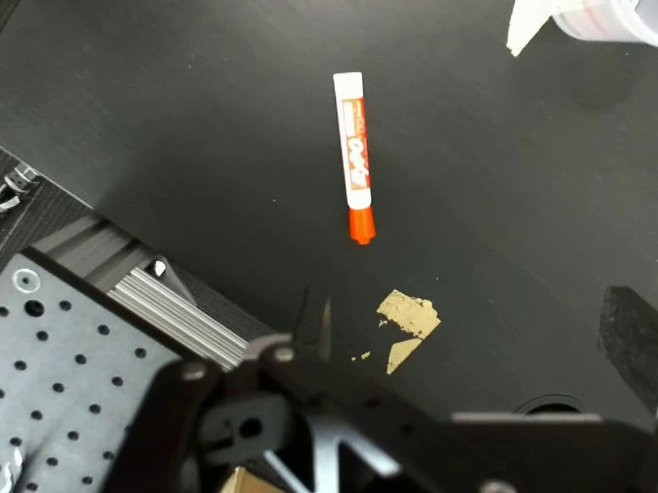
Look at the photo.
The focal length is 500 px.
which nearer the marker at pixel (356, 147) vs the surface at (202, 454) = surface at (202, 454)
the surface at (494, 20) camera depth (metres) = 0.339
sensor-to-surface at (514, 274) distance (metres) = 0.401
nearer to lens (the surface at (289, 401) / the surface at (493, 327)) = surface at (289, 401)
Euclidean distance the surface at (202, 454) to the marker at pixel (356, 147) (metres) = 0.290
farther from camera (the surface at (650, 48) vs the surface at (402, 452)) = surface at (650, 48)
